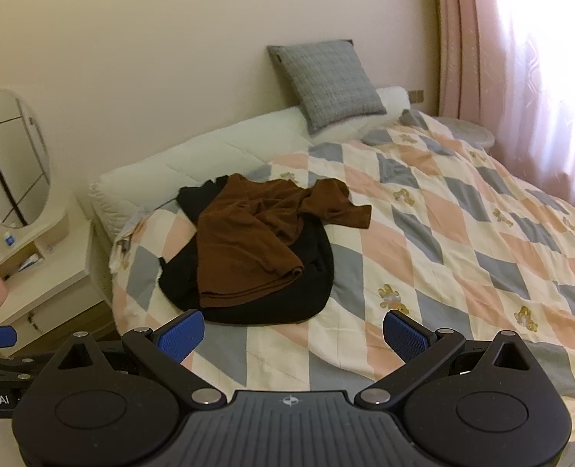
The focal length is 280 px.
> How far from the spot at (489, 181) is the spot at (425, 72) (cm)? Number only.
105.1
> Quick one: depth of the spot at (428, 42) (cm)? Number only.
133.4
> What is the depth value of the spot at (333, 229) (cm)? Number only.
65.2
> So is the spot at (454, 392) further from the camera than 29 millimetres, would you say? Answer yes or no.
Yes.
